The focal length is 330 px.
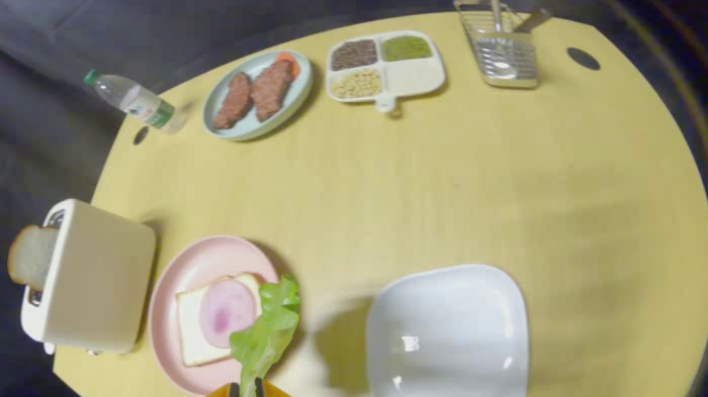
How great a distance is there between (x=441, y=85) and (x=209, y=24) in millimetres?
535

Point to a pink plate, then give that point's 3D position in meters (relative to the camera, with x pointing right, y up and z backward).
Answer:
(187, 274), at (-0.215, -0.111, -0.381)

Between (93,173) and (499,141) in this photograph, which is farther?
(93,173)

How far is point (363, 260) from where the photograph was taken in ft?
1.105

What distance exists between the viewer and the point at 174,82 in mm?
767

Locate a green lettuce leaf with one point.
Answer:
[268, 330]

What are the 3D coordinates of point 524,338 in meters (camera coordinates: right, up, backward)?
(0.164, -0.126, -0.245)

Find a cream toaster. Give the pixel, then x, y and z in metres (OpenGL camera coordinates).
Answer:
(95, 279), at (-0.333, -0.111, -0.324)

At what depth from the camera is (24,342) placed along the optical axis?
1.663 feet

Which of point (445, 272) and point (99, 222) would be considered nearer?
point (445, 272)

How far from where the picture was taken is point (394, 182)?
0.373 metres

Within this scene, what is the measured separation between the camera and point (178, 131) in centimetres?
58.4

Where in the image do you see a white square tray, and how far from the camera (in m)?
(449, 339), 0.266 m

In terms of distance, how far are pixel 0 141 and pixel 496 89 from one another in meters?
1.105

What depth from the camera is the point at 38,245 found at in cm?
28.0

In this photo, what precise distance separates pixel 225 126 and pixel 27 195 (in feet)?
2.211

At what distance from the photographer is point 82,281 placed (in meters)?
0.304

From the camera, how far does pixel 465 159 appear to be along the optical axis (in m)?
0.360

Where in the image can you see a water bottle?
(131,99)

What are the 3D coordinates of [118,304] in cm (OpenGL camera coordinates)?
(-31.9, -16.1, -34.9)

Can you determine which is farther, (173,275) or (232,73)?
(232,73)

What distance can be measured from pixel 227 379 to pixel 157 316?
14.4cm
